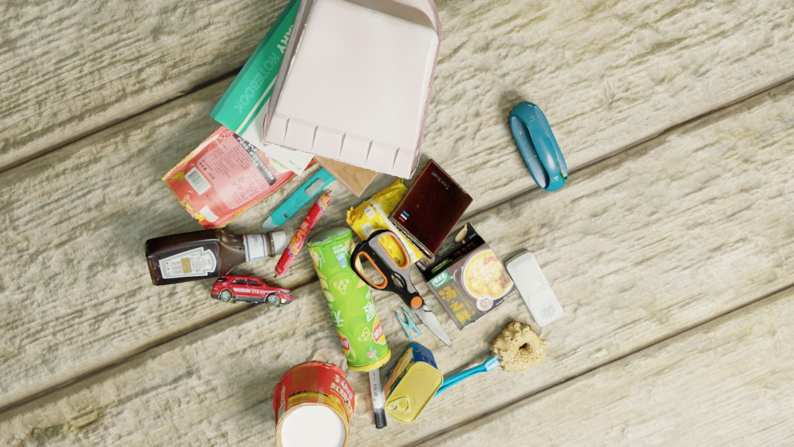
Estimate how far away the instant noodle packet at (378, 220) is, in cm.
86.7
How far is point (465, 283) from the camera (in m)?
0.868
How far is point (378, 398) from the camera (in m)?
0.926
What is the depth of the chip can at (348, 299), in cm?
87.0
